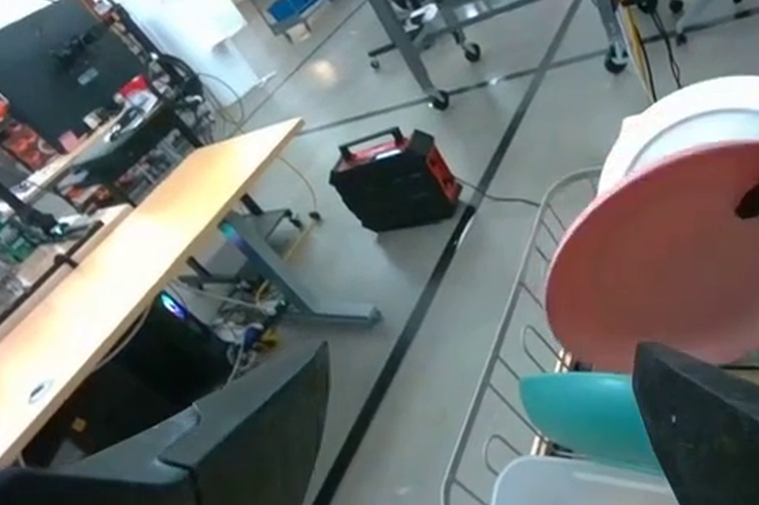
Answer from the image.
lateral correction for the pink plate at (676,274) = right
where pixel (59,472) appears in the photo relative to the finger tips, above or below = below
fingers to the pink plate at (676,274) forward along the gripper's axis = 10.2 in
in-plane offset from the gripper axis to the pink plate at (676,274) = 6.4 in to the right, 3.0 in down
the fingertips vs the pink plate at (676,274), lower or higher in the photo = lower
